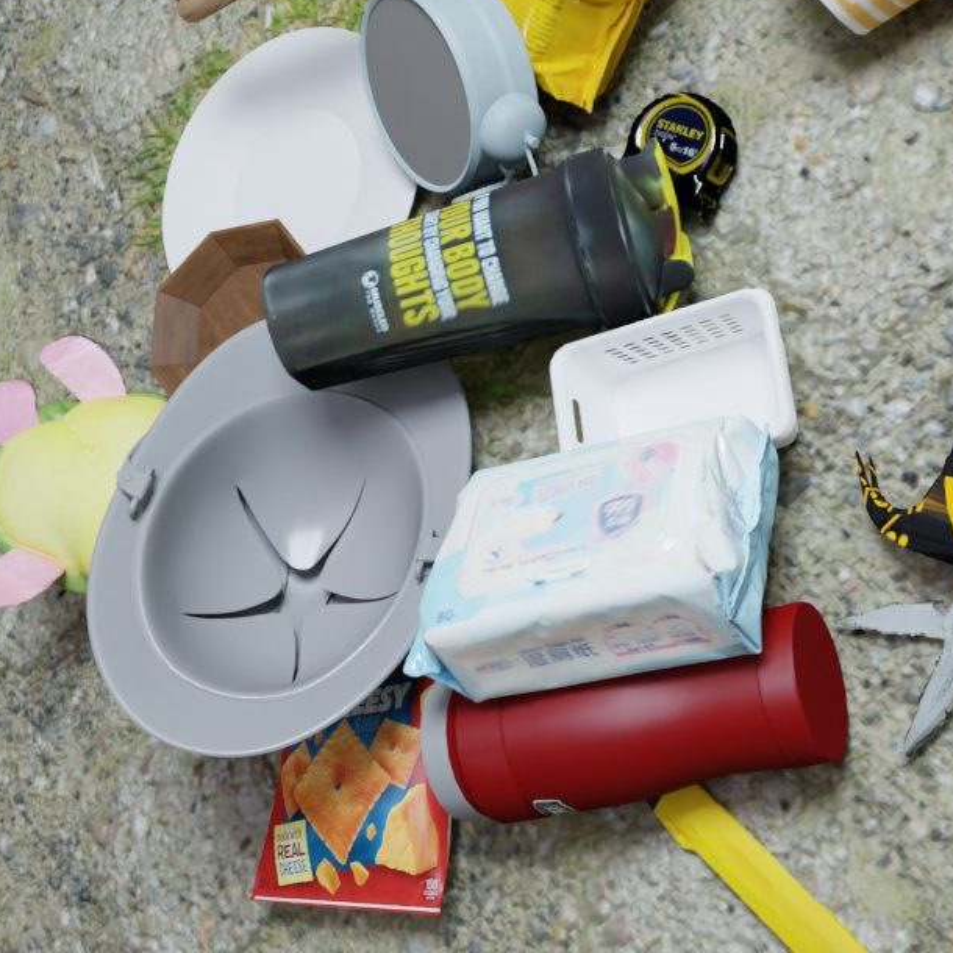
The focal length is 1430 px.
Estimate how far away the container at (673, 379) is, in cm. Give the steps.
Endpoints: (549, 371), (790, 371)
Actual size ≈ 12.6 cm
Size in pixels = 790 - 549 = 241 px
Depth = focal length · actual size / size in pixels = 1430 · 12.6 / 241 = 74.8 cm
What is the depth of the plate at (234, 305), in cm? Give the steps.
Endpoints: (150, 366), (287, 229)
Actual size ≈ 11.9 cm
Size in pixels = √((287 - 150)² + (366 - 229)²) = 194 px
Depth = focal length · actual size / size in pixels = 1430 · 11.9 / 194 = 87.7 cm
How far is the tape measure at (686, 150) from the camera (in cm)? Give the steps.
Endpoints: (644, 107), (728, 186)
Actual size ≈ 6.4 cm
Size in pixels = √((728 - 644)² + (186 - 107)²) = 115 px
Depth = focal length · actual size / size in pixels = 1430 · 6.4 / 115 = 79.6 cm
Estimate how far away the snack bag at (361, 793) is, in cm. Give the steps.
Endpoints: (398, 671), (398, 911)
Actual size ≈ 13.3 cm
Size in pixels = 911 - 671 = 240 px
Depth = focal length · actual size / size in pixels = 1430 · 13.3 / 240 = 79.2 cm
